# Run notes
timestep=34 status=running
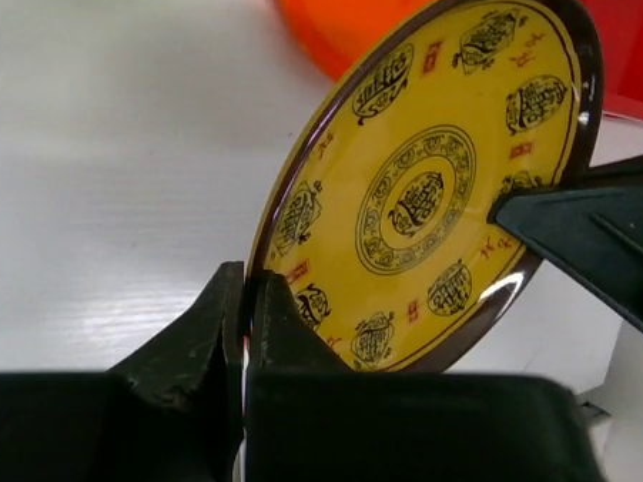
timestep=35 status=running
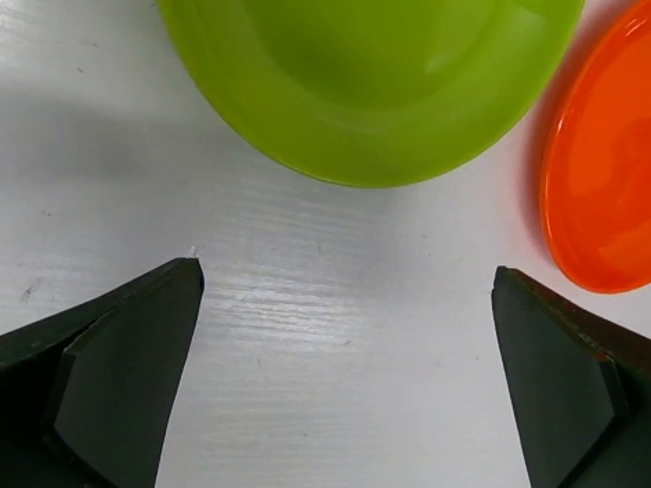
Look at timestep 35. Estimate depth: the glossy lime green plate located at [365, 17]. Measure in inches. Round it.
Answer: ~7 inches
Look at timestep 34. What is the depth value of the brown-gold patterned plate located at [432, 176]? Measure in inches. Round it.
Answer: ~8 inches
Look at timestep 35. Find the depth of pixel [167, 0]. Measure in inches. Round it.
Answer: ~6 inches
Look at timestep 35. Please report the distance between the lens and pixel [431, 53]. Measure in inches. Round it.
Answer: ~7 inches
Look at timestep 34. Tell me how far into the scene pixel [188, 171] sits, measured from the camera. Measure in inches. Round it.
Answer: ~11 inches
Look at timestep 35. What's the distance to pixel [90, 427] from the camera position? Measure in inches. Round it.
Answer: ~4 inches
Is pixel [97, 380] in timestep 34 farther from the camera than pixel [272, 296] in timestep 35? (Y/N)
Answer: N
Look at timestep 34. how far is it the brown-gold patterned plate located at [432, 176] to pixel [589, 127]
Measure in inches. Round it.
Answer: ~3 inches
